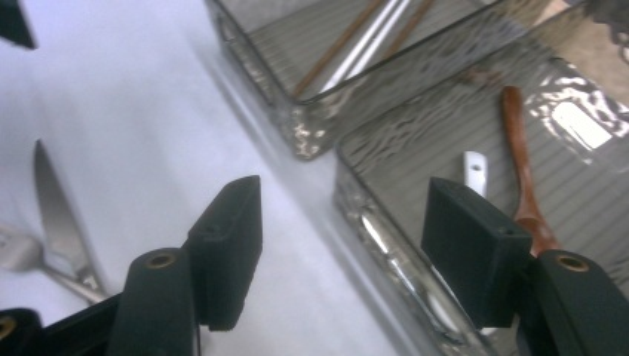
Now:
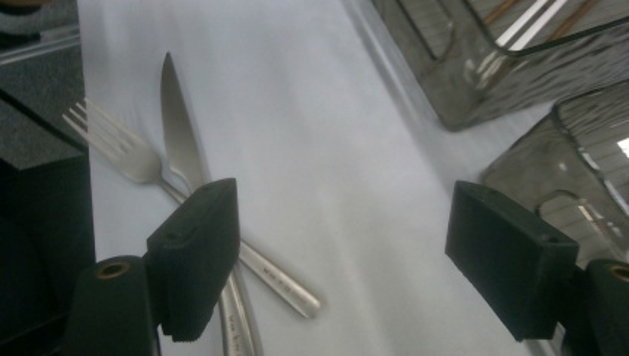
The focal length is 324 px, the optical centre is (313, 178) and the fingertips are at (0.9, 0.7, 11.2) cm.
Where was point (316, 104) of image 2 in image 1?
[185, 160]
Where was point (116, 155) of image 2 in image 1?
out of view
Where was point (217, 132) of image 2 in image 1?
[95, 205]
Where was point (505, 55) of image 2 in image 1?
[300, 104]
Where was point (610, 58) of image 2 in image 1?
[411, 79]
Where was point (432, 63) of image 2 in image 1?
[270, 109]
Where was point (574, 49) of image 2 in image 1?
[364, 85]
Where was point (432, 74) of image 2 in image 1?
[275, 118]
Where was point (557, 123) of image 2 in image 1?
[344, 163]
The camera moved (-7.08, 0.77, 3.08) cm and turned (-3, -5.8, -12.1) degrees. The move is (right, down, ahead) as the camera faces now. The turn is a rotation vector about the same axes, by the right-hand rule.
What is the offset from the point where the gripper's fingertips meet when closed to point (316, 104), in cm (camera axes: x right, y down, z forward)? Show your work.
Same point in image 1: (185, 160)
Lens distortion: small
Corrected for the turn = (185, 160) rotated by (3, 5.8, 12.1) degrees = (229, 122)
Shift in x = 229 − 316 = -87 px
Pixels from centre = 229 − 313 = -84 px
Depth = (focal length × move right − pixels from centre × move ahead) / shift = (324 × (-7.08) − (-84) × 3.08) / (-87) = (-2293.92 − (-258.72)) / (-87) = -2035.2 / (-87) = 23.4 cm
Right of the camera = (x − centre x) × depth / focal length = (316 − 313) × 23.4 / 324 = 0.2 cm
Down from the camera = (y − centre y) × depth / focal length = (104 − 178) × 23.4 / 324 = -5.3 cm
From the fingertips = (right, down, depth) − fingertips = (0.2, -5.3, 23.4) − (0.9, 0.7, 11.2) = (-0.7, -6.0, 12.2) cm
Is that point where the fingertips would close? no
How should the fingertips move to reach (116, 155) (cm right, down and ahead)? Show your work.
Same point in image 1: out of view, so can't triangulate
Depth ≈ 21.6 cm
Right of the camera ≈ -13.3 cm
Down from the camera ≈ -1.6 cm
From the fingertips = (right, down, depth) − fingertips = (-13.3, -1.6, 21.6) − (0.9, 0.7, 11.2) = (-14.2, -2.3, 10.4) cm
Is that point where the fingertips would close? no
